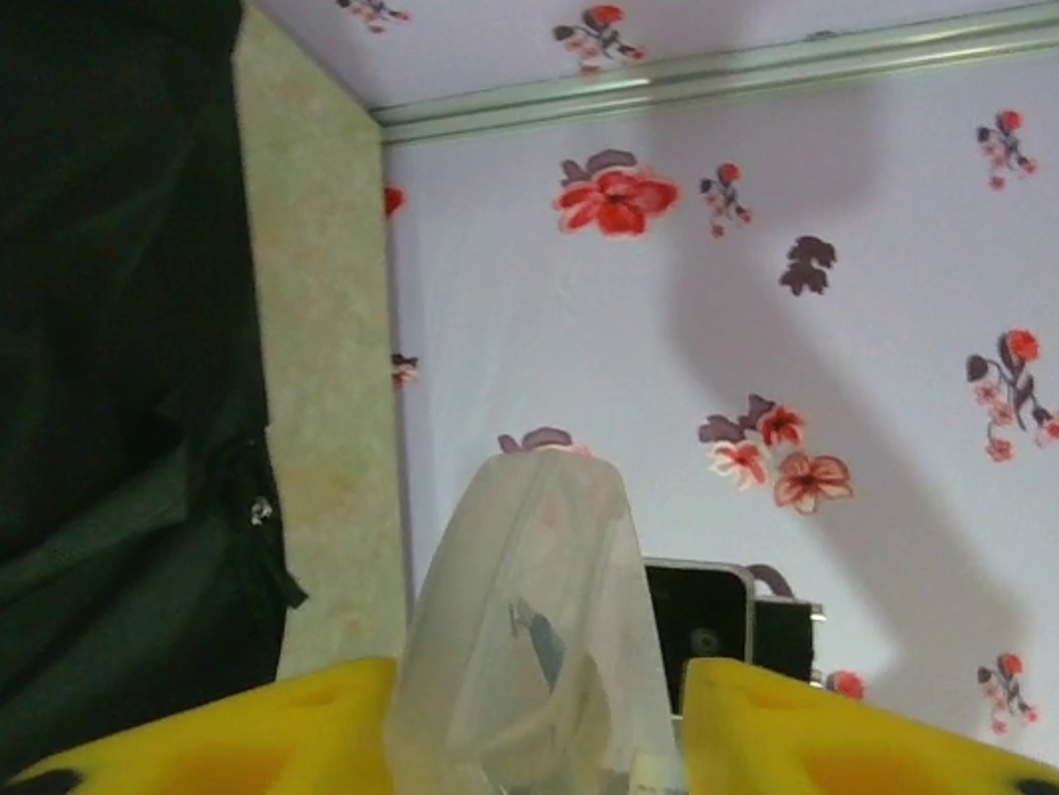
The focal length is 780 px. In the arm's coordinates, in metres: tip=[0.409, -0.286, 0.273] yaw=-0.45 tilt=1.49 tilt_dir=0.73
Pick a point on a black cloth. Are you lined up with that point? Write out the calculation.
Black cloth: at (96, 586)
Where the gripper would land if it went straight down: (540, 646)
Error right in the image ≈ 0.129 m, ignoring height (the point only appears left of the landing spot because of the viewpoint)
Error up in the image ≈ 0.081 m
Image right, in the arm's axes = (cos(yaw), sin(yaw)) = (cos(-0.45), sin(-0.45)) = (0.900, -0.435)
Image up, in the arm's axes = (-sin(yaw), cos(yaw)) = (0.435, 0.900)
Move = error right × image right + error up × image up = 0.129 × (0.900, -0.435) + 0.081 × (0.435, 0.900) = (0.151, 0.017) m
Target = tip + move = (0.409, -0.286) + (0.151, 0.017) = (0.560, -0.269) m
Distance to move = √(0.151² + 0.017²) = 0.152 m
Lined up (within 0.02 m)? 0.152 ≥ 0.02, so no
